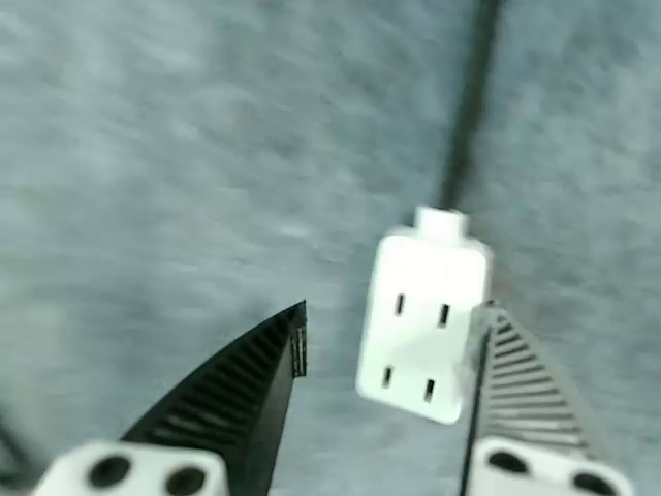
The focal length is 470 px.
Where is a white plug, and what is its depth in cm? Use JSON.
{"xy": [432, 271], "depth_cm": 12.6}
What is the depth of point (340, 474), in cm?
17.6
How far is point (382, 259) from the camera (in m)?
0.130
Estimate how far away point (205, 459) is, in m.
0.075
